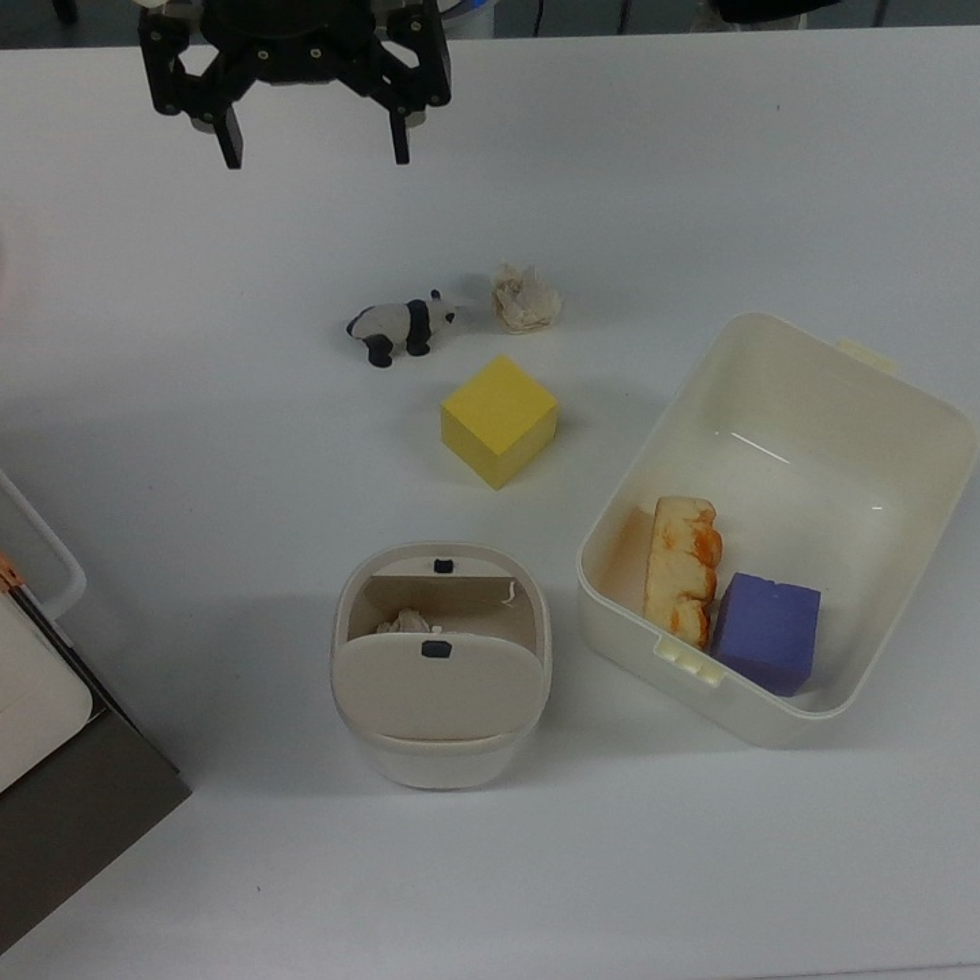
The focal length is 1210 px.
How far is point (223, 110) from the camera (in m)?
0.641
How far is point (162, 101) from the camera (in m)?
0.619
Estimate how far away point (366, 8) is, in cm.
58.2
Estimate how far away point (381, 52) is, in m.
0.619
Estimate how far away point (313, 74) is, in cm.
60.6
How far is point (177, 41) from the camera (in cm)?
59.0
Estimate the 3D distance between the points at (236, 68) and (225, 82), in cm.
1.2
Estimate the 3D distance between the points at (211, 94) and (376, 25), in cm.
9.5
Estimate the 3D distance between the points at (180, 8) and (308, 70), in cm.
6.6
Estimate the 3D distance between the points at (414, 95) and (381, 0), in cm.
5.5
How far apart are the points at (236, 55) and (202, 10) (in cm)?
2.5
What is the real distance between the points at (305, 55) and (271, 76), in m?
0.031
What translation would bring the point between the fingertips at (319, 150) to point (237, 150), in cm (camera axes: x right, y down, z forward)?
-4.3, 0.2, -0.8
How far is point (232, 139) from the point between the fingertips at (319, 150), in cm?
4.8
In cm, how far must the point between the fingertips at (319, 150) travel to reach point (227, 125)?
5.2
